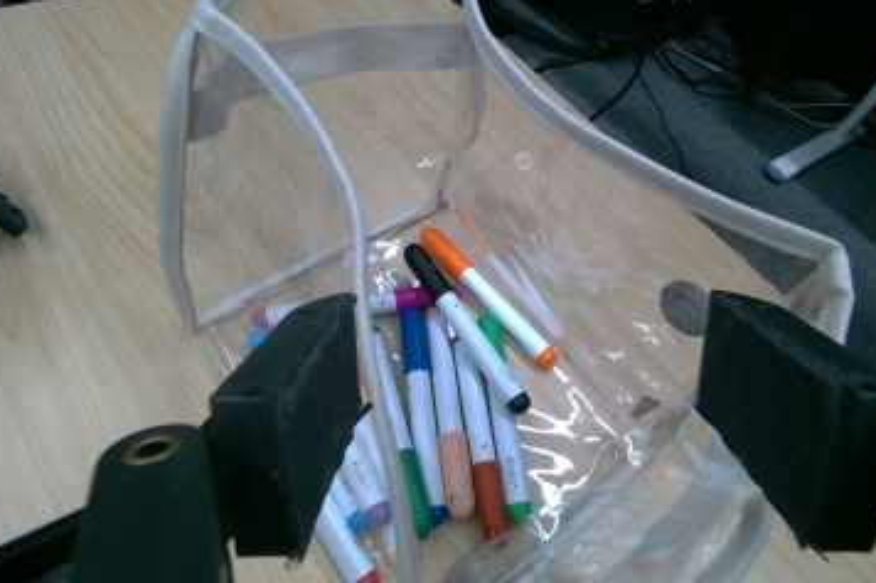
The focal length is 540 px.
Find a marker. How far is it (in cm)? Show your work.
Location: (490, 362)
Opposite edges: (407, 246), (522, 411)
Size in pixels = √((522 − 407)² + (411 − 246)²) = 201 px
True size ≈ 13.6 cm
Distance = focal length × true size ÷ size in pixels = 540 × 13.6 ÷ 201 = 36.5 cm
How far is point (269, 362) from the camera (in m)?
0.07
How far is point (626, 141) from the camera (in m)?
1.54
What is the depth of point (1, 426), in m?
0.29
